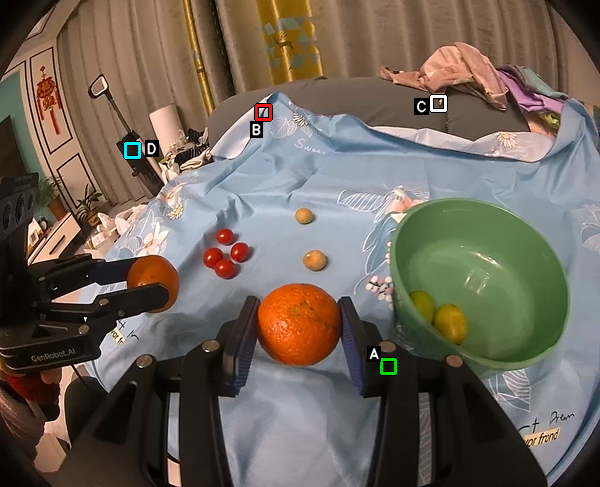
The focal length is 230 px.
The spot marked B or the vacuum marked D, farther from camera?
vacuum marked D
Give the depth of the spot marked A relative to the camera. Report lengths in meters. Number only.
0.07
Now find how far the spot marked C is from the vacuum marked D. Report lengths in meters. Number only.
1.55
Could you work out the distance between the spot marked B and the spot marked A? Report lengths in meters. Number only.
0.70
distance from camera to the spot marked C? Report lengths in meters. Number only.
0.44
